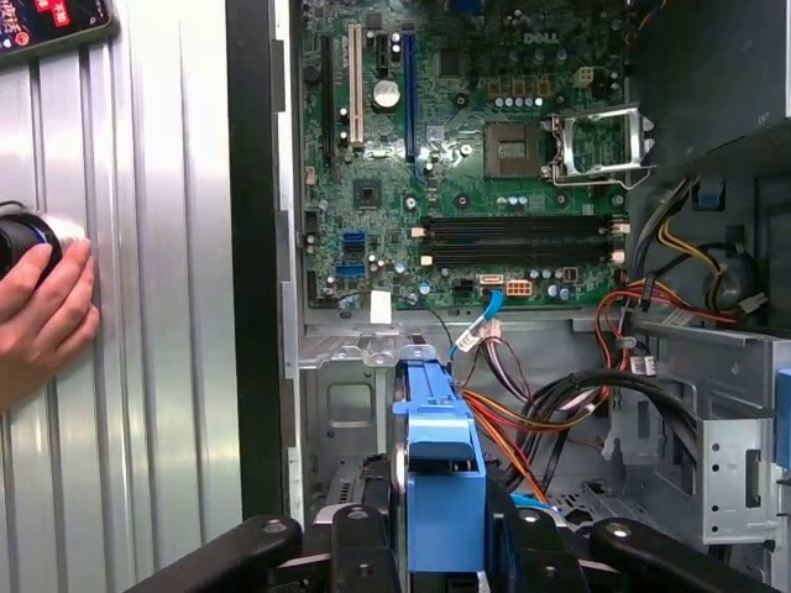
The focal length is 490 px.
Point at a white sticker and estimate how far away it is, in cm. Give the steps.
Location: (380, 297)
Opposite edges: (380, 290), (380, 323)
Apparent span = 323 - 290 = 33 px
Actual span ~ 2.3 cm
Distance from the camera = focal length * actual span / apparent span = 490 * 2.3 / 33 = 34.2 cm
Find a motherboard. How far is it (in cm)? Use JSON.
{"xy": [438, 204], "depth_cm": 37.6}
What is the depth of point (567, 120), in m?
0.37
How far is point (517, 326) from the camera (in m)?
0.39
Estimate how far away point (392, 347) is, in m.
0.27
